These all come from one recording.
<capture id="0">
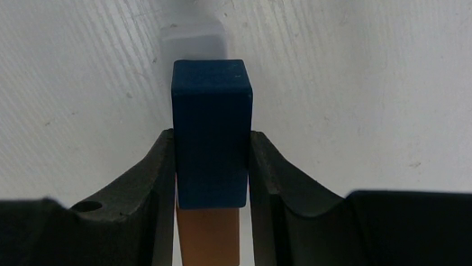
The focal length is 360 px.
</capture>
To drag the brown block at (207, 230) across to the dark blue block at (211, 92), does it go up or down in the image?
up
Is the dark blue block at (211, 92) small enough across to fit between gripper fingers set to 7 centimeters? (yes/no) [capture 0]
yes
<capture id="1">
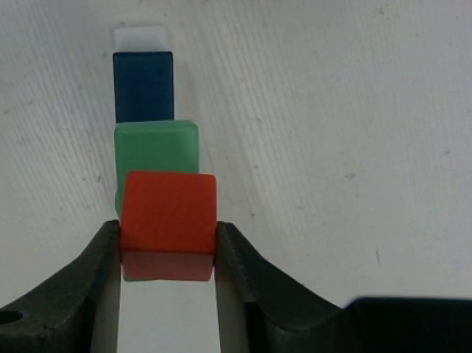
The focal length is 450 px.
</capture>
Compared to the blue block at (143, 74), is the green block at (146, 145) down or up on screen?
down
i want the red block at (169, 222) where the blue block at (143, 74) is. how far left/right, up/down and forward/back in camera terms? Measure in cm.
left 1.4, then up 6.3, then forward 7.9
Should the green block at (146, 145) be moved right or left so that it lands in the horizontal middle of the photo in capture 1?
right
